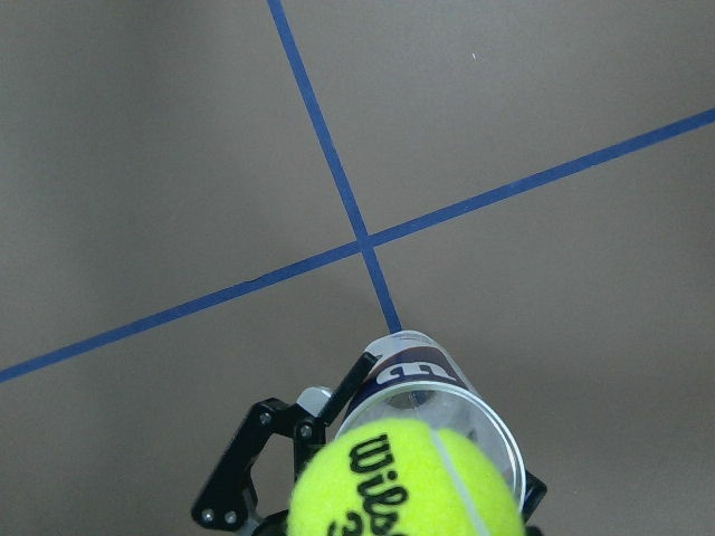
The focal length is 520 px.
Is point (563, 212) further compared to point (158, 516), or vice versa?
point (158, 516)

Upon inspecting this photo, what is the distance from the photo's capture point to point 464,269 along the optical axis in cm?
40.7

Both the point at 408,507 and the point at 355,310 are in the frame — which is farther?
the point at 355,310

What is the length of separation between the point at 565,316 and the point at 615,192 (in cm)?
10.2

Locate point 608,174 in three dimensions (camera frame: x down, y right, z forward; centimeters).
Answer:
(-7.1, 19.3, 39.7)

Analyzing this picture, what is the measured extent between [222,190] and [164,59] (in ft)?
0.397

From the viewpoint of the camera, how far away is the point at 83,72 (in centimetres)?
43.9

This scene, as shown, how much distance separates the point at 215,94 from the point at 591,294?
34.0cm

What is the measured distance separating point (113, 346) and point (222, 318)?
0.099 m

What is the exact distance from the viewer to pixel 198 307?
42.7cm

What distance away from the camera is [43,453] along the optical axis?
0.443m

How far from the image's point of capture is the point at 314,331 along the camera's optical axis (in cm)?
41.8

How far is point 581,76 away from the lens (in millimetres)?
399

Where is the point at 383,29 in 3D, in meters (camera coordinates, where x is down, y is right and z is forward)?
(-0.190, 0.022, 0.414)

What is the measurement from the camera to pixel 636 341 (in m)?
0.394

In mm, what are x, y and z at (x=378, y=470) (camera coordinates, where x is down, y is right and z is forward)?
(46, 5, 116)

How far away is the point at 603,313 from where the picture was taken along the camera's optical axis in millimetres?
396

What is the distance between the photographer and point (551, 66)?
0.401 meters

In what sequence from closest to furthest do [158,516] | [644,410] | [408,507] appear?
[408,507]
[644,410]
[158,516]

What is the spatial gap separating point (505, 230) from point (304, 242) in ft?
0.522

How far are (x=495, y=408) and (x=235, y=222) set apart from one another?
25.6 centimetres

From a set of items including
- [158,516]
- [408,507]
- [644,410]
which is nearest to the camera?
[408,507]
